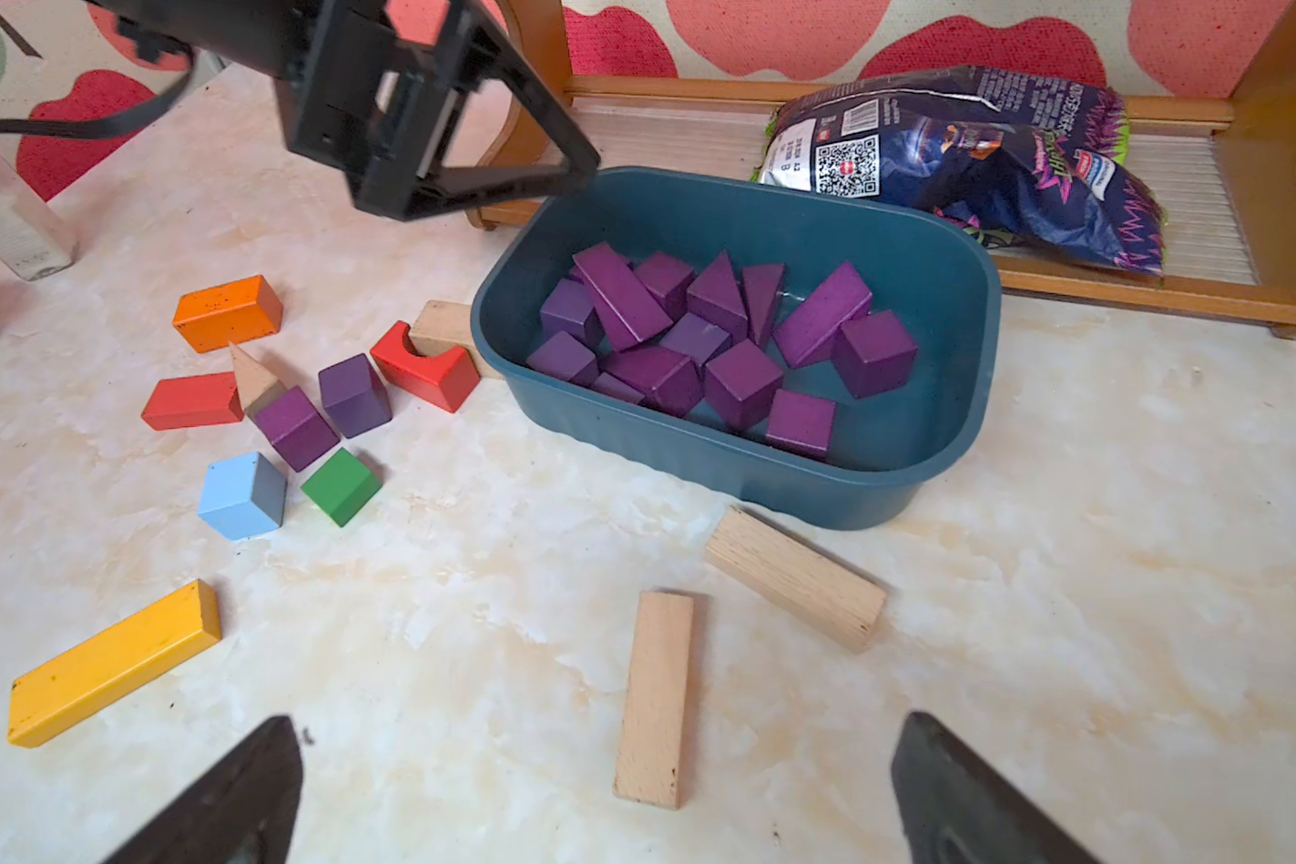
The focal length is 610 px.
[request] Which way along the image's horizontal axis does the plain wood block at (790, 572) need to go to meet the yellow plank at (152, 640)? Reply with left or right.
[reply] Left
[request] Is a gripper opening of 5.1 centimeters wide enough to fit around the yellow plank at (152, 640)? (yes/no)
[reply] Yes
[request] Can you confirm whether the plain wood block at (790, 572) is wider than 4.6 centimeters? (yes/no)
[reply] No
